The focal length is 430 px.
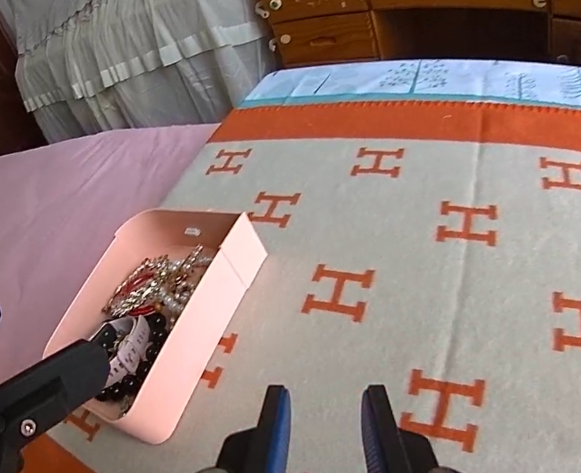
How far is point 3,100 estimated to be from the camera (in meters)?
2.562

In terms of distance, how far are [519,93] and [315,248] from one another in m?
0.303

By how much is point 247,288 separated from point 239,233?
0.151ft

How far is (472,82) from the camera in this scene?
45.0 cm

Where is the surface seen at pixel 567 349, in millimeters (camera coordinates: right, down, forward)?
(169, 65, 211)

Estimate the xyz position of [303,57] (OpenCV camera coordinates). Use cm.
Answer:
(3.5, -59.0, 130.1)

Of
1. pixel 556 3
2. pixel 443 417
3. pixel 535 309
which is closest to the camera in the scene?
pixel 443 417

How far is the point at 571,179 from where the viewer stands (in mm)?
301

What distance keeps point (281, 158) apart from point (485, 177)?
0.211 metres

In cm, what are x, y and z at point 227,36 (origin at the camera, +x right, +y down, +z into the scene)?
(-21.2, -65.8, 126.9)

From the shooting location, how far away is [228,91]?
4.679 ft

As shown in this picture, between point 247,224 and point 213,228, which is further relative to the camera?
point 213,228

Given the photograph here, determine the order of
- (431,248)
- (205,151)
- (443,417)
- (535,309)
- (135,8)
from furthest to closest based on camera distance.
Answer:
(135,8) > (205,151) > (431,248) > (535,309) > (443,417)

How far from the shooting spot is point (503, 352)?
0.227m

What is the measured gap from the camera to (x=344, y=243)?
0.331 m

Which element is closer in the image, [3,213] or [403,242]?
[403,242]

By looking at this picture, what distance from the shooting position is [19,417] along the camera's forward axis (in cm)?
9.1

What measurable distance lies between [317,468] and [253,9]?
1.419 m

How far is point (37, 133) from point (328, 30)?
267.1 centimetres

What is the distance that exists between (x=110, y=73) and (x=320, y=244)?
154.0 cm

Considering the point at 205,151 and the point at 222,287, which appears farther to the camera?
the point at 205,151

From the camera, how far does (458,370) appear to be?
23.0 centimetres

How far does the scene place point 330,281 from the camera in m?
0.309
